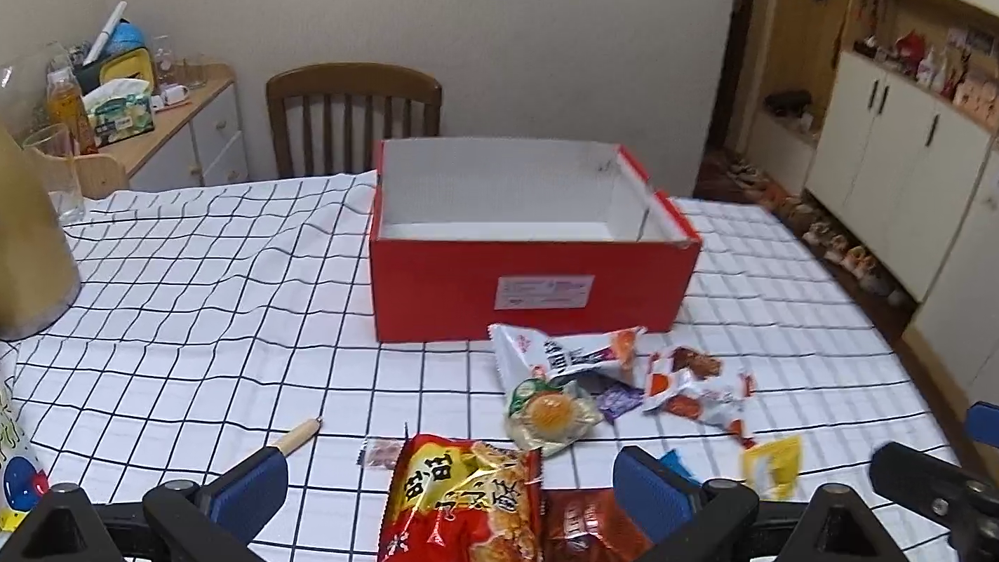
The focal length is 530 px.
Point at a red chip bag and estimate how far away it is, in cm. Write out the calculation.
Pixel: (468, 507)
Edge pixels: (387, 498), (542, 519)
Apparent size = √((542 − 387)² + (519 − 498)²) = 156 px
Real size ≈ 9.3 cm
Depth = focal length × real size / apparent size = 530 × 9.3 / 156 = 31.6 cm
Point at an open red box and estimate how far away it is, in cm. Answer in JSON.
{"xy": [530, 273], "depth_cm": 41.5}
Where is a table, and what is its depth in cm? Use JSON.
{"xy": [175, 308], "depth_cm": 48.6}
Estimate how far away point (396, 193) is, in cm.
58.2
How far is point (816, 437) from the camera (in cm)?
37.9
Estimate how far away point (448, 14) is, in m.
1.089
